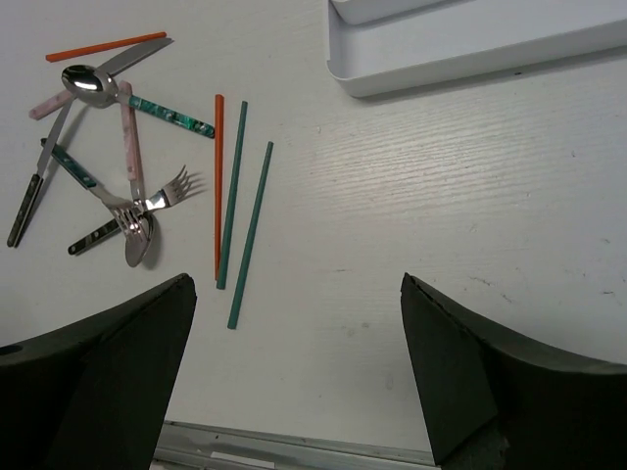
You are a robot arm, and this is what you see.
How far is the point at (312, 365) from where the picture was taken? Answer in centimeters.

Roughly 35.7 cm.

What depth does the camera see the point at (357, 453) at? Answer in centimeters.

Roughly 34.4 cm.

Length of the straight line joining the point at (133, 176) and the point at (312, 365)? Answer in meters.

Roughly 0.280 m.

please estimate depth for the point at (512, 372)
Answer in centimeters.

Roughly 6.7 cm.

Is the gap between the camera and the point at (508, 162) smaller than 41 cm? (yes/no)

Yes.

